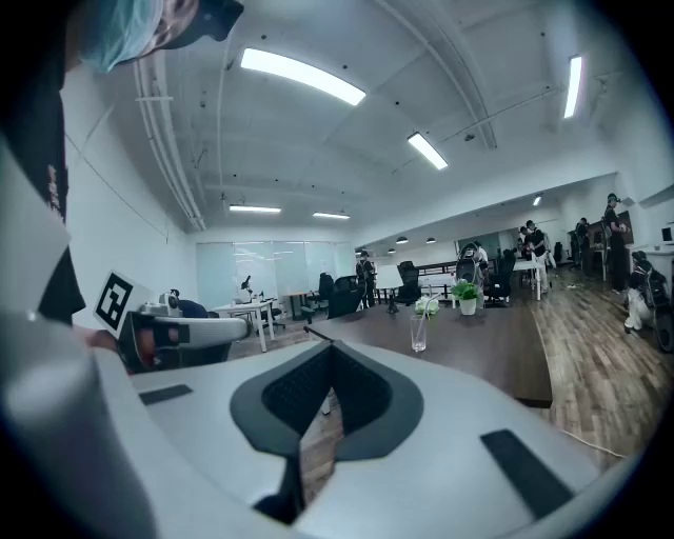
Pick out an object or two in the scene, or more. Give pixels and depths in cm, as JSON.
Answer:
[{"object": "cup", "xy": [418, 335], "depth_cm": 55.2}]

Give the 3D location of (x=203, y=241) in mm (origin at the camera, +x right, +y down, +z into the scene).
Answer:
(-3665, -665, 3636)

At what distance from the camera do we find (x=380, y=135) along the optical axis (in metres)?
2.609

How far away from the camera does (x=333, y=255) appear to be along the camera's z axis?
5928 mm

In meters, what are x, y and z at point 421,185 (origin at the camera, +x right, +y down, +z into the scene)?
(2.372, -2.219, 3.840)

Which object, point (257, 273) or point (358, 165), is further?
point (257, 273)

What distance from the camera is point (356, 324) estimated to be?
100.3cm

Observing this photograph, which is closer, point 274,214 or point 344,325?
point 344,325

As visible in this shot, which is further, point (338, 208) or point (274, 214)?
point (338, 208)

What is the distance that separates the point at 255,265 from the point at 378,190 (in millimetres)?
4534

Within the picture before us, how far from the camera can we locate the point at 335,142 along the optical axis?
2.821 meters

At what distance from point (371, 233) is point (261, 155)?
13.822 ft

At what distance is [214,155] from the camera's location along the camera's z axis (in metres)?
2.380

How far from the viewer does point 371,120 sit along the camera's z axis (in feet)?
7.386

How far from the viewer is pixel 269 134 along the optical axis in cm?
234.6

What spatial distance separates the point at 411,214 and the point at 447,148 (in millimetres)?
1992

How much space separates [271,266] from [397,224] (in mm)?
4117

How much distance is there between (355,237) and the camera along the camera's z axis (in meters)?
6.396
